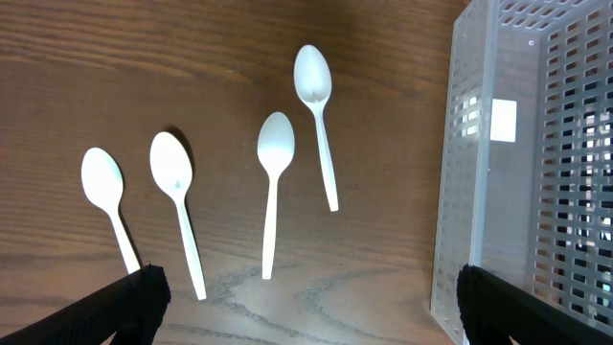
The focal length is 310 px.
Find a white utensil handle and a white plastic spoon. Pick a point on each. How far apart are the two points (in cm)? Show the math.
White utensil handle: at (192, 255), depth ≈ 30.9 cm
White plastic spoon: at (275, 140), depth ≈ 31.6 cm
Offset across the image ≈ 14.1 cm
Depth offset = 31.6 - 30.9 = 0.7 cm
Straight-line distance = √(offset across the image² + depth offset²) = √(14.1² + 0.7²) = 14.1 cm
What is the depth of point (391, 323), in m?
0.320
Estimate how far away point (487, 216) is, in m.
0.329
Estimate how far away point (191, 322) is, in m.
0.308
